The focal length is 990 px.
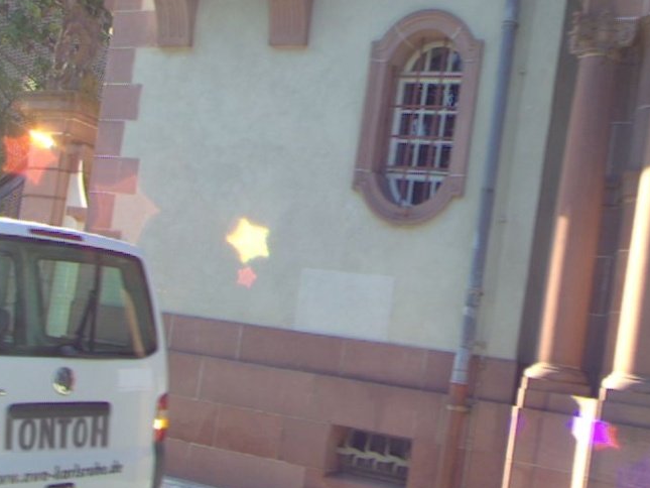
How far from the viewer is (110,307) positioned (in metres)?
5.40

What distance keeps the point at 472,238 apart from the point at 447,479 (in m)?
1.96

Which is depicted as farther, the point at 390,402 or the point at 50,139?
the point at 50,139

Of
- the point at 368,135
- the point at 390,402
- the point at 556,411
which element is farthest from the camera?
the point at 368,135

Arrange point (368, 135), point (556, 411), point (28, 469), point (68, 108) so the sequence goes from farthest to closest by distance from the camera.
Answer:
1. point (68, 108)
2. point (368, 135)
3. point (556, 411)
4. point (28, 469)

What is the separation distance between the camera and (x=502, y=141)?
27.4 ft

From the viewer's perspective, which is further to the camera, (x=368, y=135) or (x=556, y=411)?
(x=368, y=135)

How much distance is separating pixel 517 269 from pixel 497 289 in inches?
9.0

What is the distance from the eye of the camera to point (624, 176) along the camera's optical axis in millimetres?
7578

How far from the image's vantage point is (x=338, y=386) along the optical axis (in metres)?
8.70

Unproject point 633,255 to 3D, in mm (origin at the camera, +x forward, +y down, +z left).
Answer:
(7113, 84, -2230)

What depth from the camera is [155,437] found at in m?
5.64

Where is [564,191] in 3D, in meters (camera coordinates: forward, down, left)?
(7.67, -0.38, -1.86)

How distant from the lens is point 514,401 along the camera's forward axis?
316 inches

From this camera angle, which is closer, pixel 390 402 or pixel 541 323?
pixel 541 323

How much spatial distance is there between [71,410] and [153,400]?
0.60 meters

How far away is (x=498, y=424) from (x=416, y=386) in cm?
82

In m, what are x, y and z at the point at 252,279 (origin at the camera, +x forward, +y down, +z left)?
(9.39, 0.33, 0.67)

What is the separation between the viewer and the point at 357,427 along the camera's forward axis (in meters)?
8.54

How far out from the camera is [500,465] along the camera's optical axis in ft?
25.9

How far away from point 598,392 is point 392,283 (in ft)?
6.80

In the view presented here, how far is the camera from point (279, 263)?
9262mm

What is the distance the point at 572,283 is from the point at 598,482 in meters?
1.55
